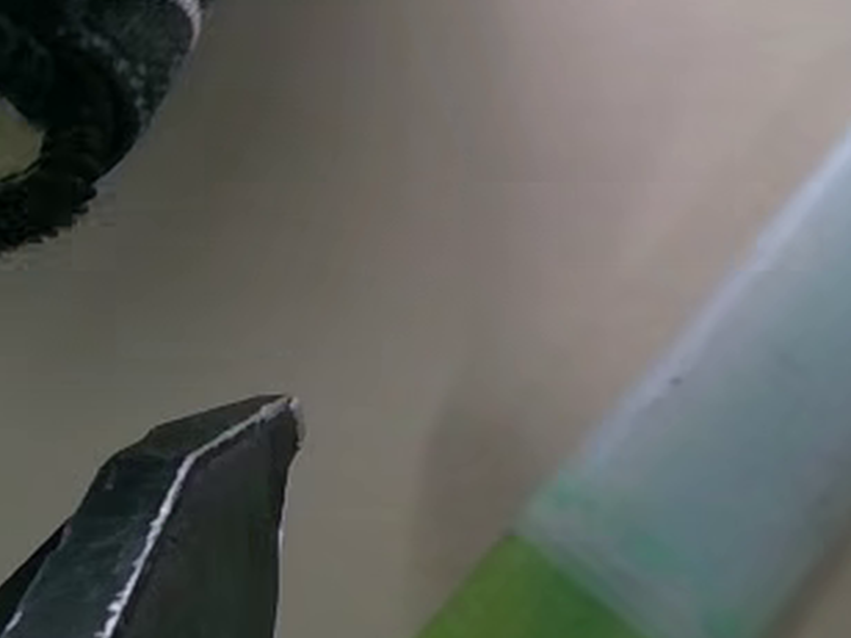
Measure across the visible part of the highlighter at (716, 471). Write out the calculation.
Physical size: about 2.5 cm
Edge pixels: (629, 397), (818, 558)
Size in pixels = sqrt((818 - 629)^2 + (558 - 397)^2) = 248 px
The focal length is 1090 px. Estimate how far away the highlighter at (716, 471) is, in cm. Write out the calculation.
Distance from the camera = focal length * physical size / size in pixels = 1090 * 2.5 / 248 = 11.0 cm
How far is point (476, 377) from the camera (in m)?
0.126
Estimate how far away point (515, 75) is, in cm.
14.2
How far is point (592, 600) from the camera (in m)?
0.106
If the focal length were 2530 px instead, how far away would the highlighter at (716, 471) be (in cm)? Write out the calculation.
Distance from the camera = focal length * physical size / size in pixels = 2530 * 2.5 / 248 = 25.5 cm
